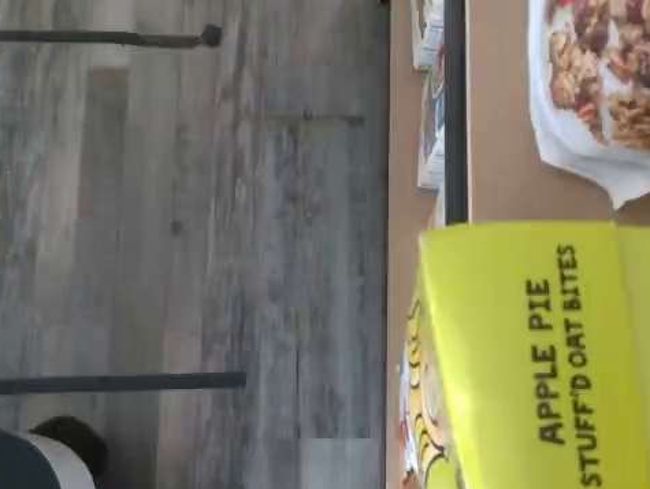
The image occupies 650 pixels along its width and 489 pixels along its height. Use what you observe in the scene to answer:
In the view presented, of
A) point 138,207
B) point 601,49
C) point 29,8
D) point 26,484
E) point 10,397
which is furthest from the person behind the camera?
point 29,8

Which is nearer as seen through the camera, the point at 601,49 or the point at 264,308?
the point at 601,49

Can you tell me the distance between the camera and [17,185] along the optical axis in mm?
1106

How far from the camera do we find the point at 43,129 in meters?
1.128

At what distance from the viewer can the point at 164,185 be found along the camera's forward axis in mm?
1101

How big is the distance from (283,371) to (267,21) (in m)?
0.490

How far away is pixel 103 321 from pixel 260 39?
1.438 feet

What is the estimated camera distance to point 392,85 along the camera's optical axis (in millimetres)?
1049

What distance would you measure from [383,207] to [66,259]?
41.3 cm

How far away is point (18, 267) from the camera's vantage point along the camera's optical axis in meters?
1.073

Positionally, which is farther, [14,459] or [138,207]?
[138,207]

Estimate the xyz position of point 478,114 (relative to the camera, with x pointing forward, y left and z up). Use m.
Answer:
(0.325, -0.060, 0.051)

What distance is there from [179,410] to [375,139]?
436 millimetres

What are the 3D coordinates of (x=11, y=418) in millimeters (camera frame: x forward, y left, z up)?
(1019, 379, -211)

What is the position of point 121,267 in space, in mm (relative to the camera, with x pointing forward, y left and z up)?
(1070, 260, -30)

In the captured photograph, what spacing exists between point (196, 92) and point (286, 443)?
1.590 feet

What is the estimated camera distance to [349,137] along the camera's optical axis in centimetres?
111.8

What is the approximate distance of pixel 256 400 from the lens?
1.017 meters

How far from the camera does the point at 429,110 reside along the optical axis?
3.058ft

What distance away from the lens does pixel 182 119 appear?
112.8 cm

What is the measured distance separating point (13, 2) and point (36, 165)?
0.247m

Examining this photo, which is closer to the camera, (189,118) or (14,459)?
(14,459)

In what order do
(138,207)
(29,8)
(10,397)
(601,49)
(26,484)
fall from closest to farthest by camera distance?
(601,49), (26,484), (10,397), (138,207), (29,8)
